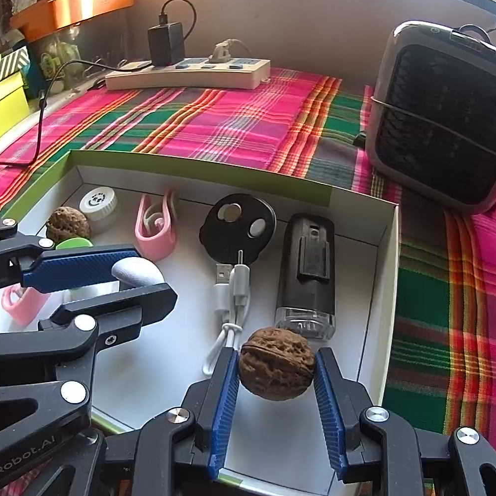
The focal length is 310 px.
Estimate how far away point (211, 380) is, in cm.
9.5
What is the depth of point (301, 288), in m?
0.136
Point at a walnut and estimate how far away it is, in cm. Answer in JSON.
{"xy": [276, 360], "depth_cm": 10.8}
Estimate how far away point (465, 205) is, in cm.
19.0
